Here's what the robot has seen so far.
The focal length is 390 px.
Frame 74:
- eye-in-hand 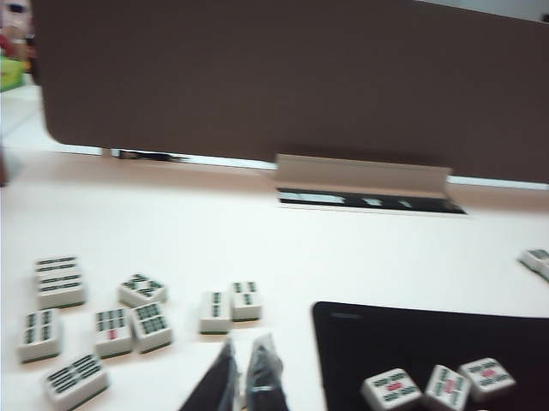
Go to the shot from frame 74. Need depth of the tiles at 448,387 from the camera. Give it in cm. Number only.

37.8

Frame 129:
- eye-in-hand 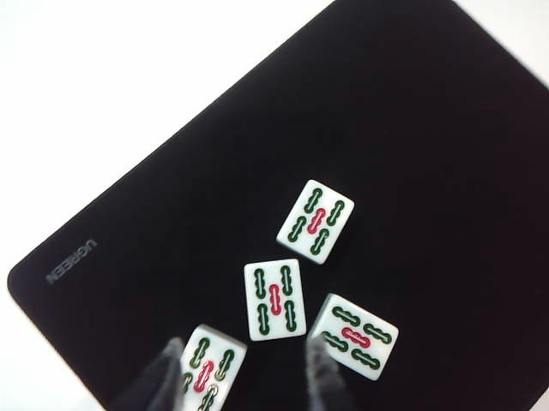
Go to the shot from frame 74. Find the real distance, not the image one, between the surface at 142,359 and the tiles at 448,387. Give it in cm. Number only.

30.0

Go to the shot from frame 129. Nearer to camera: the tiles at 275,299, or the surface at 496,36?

tiles at 275,299

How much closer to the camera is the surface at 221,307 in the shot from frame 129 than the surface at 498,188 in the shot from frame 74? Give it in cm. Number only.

67.1

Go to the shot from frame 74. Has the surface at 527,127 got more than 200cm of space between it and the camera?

no

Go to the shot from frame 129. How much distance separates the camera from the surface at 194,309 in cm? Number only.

25.1

